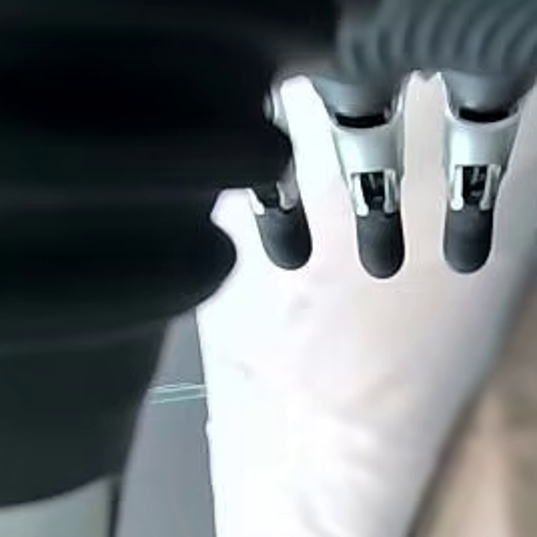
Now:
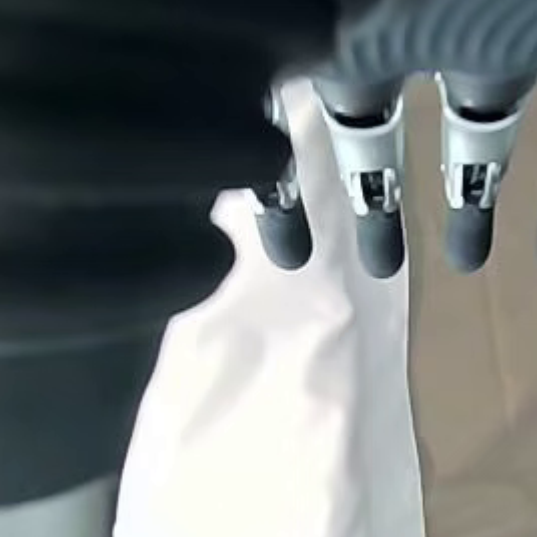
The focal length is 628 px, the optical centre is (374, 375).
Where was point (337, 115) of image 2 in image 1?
on the gripper
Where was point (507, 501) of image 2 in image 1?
out of view
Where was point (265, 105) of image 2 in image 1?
on the gripper
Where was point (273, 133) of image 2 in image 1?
on the gripper
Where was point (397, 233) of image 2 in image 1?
on the gripper
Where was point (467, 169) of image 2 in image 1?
on the gripper
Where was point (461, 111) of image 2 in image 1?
on the gripper
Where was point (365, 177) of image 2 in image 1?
on the gripper
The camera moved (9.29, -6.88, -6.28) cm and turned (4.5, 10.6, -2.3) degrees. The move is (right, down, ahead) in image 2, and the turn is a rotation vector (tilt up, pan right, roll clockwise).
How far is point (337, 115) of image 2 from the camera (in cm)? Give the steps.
Same point in image 1: it moves with the camera, so can't triangulate
Estimated depth: about 13.6 cm
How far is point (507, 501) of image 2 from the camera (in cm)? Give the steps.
Same point in image 1: out of view, so can't triangulate
Estimated depth: about 41.2 cm
